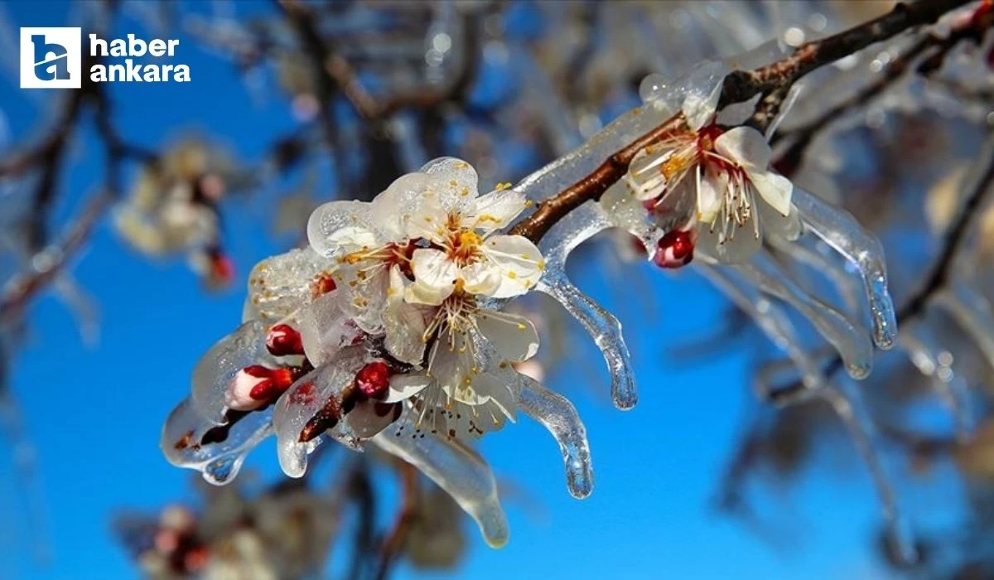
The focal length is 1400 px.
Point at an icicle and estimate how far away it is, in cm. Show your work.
Location: (582, 303)
Endpoints: (561, 222), (626, 407)
Apparent size = √((626 - 561)² + (407 - 222)²) = 196 px
True size ≈ 3.2 cm
Depth = focal length × true size / apparent size = 1400 × 3.2 / 196 = 22.9 cm
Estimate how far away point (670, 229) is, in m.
0.238
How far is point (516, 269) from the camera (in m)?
0.213
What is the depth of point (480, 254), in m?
0.215
